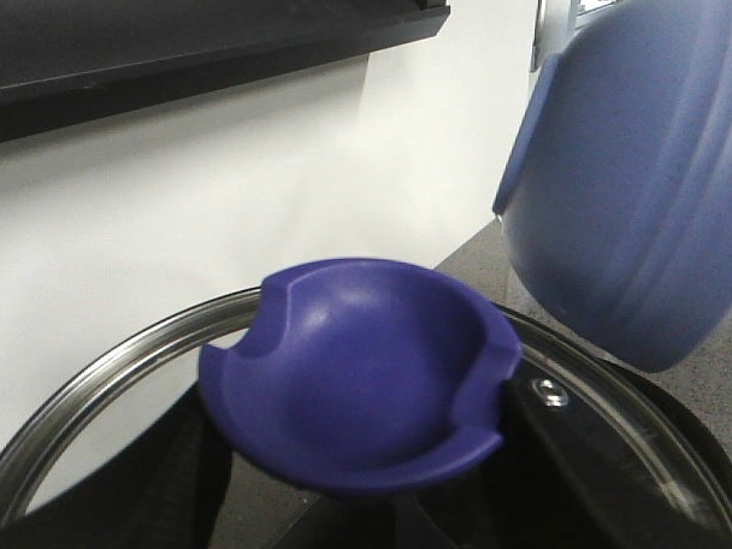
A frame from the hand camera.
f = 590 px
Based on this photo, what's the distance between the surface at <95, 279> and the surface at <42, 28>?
159 millimeters

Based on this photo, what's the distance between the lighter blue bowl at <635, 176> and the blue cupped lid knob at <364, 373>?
135 millimeters

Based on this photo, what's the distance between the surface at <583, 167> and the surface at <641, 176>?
22 millimeters

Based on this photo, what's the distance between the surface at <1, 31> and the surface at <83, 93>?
36 millimeters

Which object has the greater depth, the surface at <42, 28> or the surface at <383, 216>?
the surface at <383, 216>

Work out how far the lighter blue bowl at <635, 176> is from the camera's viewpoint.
204 millimeters

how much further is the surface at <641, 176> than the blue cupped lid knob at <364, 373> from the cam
82 millimeters

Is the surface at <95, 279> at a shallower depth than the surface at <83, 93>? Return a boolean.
false

